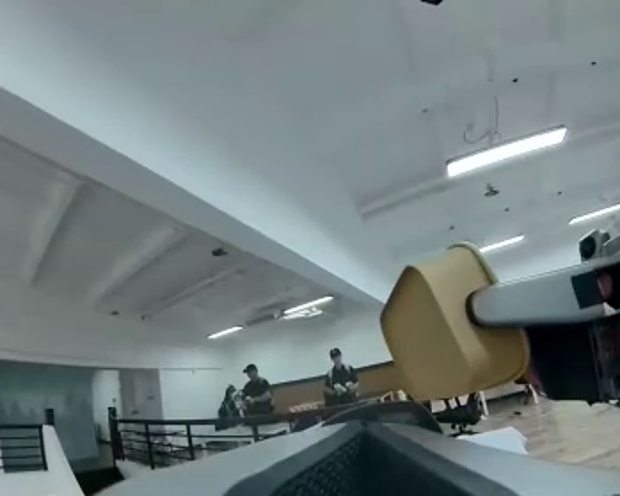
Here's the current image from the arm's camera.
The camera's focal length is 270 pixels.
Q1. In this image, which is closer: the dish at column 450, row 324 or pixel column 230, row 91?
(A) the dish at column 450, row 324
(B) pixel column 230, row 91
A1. (A) the dish at column 450, row 324

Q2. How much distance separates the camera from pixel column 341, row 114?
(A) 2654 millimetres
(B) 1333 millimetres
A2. (A) 2654 millimetres

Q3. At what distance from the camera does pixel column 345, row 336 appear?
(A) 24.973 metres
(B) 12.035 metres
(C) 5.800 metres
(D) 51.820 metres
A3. (C) 5.800 metres

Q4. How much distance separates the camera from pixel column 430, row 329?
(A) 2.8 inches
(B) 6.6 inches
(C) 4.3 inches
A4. (B) 6.6 inches

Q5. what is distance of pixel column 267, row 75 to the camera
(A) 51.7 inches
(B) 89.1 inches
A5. (B) 89.1 inches

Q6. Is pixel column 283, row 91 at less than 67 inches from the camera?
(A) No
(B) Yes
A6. (A) No

